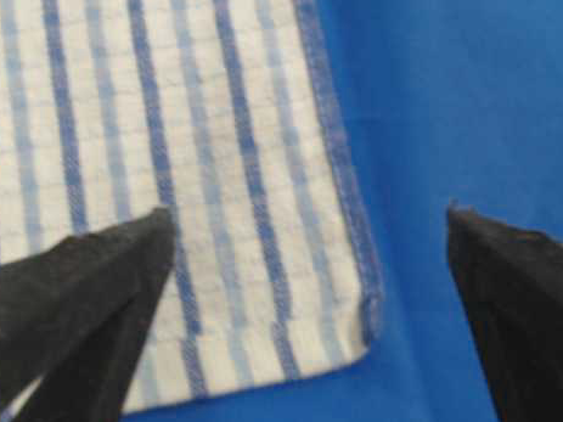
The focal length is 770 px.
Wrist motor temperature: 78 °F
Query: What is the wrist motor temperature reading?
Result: 78 °F
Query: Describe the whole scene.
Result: A pale cloth with blue stripes and a hemmed edge lies on a plain blue surface. Two dark gripper fingers reach in from the left and right sides of the view.
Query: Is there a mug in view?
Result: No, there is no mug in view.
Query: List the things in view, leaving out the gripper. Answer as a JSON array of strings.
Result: ["striped cloth", "blue surface"]
Query: distance from camera to the point at column 495, row 204?
Result: About 22.3 cm.
